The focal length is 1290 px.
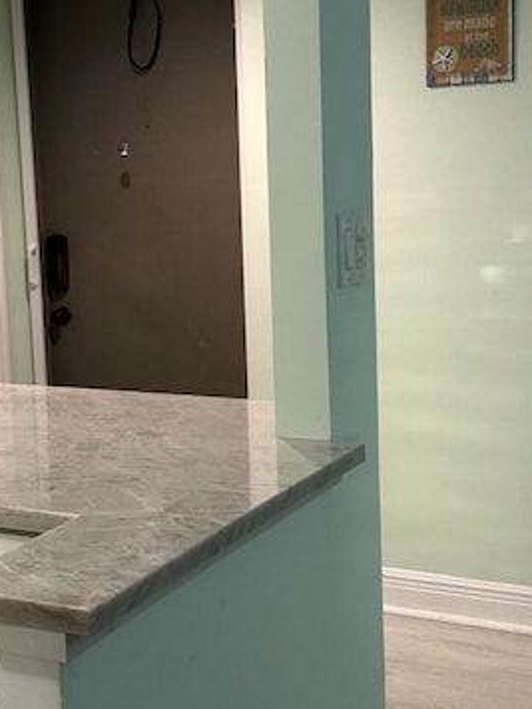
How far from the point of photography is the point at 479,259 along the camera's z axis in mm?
3680

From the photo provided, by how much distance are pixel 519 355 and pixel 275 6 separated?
72.2 inches

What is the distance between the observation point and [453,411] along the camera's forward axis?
12.4ft

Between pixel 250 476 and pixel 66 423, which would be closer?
pixel 250 476

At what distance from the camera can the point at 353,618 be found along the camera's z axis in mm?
2245

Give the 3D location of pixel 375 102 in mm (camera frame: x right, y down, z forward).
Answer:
(311, -723, 3743)

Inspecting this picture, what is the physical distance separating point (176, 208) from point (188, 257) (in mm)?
168

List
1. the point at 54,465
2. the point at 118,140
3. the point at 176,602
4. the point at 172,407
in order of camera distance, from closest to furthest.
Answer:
the point at 176,602, the point at 54,465, the point at 172,407, the point at 118,140

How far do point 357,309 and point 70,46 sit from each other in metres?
2.43

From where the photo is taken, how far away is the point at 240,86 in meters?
4.02

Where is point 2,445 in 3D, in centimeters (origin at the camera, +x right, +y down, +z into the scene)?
(-45, 16, 219)

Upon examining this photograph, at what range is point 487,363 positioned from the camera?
3716 mm

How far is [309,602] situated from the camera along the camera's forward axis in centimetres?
206

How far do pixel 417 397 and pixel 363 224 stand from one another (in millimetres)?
1677

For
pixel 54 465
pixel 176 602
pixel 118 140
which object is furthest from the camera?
pixel 118 140

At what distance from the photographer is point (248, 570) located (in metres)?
1.85

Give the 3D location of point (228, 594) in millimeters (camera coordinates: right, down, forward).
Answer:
(-53, 331, 1794)

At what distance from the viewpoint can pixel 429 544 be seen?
3.87 m

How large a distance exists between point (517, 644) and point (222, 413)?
1641 millimetres

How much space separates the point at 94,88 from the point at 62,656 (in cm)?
317

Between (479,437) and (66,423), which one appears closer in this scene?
(66,423)

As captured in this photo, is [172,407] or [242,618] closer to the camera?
[242,618]

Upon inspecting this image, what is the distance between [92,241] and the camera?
440cm
